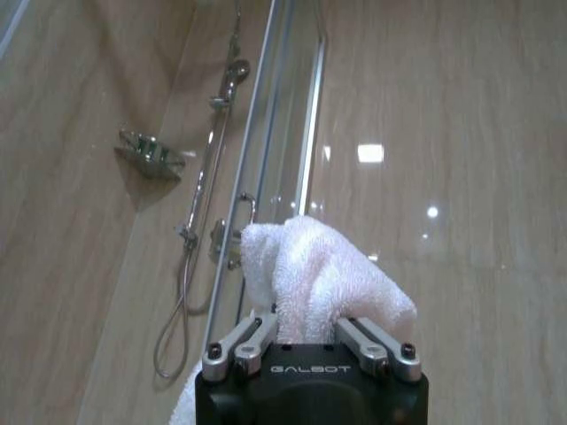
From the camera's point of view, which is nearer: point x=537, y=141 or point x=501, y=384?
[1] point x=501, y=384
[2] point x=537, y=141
[1]
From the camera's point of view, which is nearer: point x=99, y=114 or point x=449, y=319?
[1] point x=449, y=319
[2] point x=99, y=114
[1]
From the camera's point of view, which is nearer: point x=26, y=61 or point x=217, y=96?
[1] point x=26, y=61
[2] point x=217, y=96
[1]
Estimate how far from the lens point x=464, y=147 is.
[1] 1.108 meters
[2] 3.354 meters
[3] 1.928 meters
[1]
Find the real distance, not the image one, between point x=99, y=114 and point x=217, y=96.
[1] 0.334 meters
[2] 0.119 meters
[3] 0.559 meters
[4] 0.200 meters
[3]
